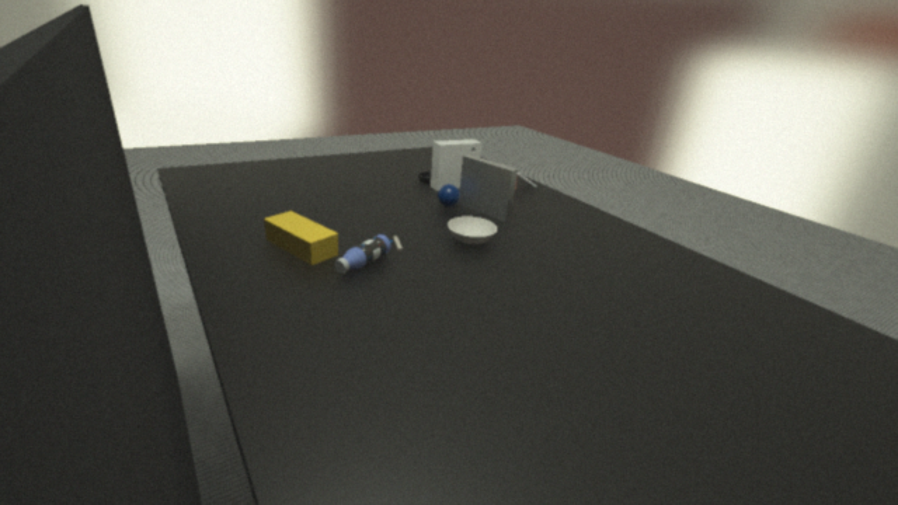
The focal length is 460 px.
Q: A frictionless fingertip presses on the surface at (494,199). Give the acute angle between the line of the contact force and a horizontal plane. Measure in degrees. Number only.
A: 0
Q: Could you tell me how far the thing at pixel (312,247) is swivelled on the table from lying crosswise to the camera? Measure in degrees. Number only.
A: 38
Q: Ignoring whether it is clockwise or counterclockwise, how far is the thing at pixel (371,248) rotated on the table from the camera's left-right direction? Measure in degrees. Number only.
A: 59
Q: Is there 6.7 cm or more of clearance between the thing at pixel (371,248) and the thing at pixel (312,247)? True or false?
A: False
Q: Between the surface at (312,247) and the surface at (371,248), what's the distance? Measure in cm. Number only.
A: 12.6
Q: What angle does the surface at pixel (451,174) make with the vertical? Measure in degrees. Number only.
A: 0
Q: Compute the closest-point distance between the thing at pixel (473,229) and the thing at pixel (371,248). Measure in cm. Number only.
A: 16.7
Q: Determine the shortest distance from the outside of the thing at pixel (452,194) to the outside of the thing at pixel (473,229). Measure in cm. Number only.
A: 14.8
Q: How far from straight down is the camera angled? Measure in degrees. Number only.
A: 63
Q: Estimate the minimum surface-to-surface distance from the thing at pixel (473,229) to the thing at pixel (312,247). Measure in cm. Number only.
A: 28.0
